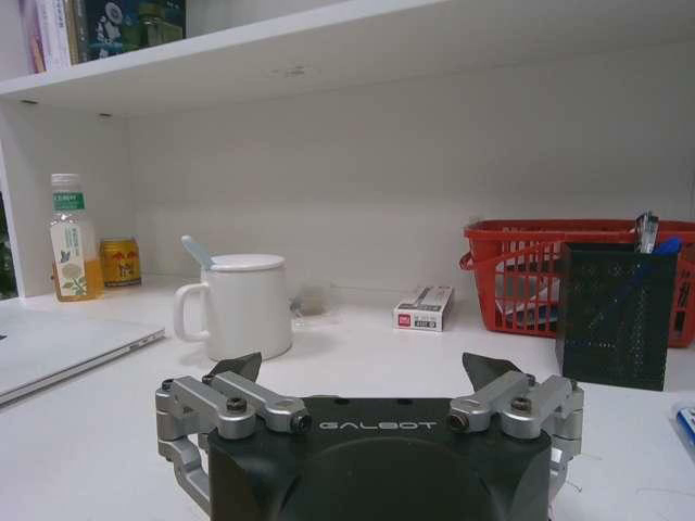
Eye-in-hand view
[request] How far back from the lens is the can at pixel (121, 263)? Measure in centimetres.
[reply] 75.4
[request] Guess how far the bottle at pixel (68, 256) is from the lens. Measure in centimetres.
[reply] 67.2
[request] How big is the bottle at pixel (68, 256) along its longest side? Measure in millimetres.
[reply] 204
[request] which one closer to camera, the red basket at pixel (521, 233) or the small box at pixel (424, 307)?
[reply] red basket
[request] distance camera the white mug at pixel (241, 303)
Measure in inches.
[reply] 15.8
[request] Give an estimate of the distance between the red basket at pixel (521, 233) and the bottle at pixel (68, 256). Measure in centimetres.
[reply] 66.5
